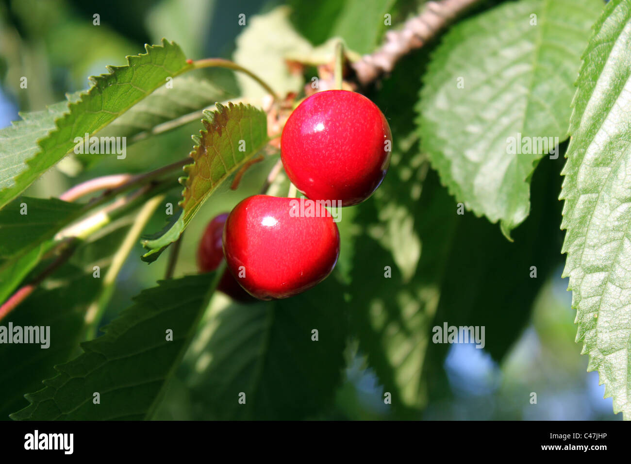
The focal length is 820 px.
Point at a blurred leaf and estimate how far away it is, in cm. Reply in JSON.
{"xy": [126, 357], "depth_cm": 16.9}
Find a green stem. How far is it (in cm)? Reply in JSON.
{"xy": [117, 266], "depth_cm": 19.9}
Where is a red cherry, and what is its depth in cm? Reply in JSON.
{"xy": [277, 247], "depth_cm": 14.3}
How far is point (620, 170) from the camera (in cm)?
14.2
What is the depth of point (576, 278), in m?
0.143
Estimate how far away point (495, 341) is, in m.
0.223
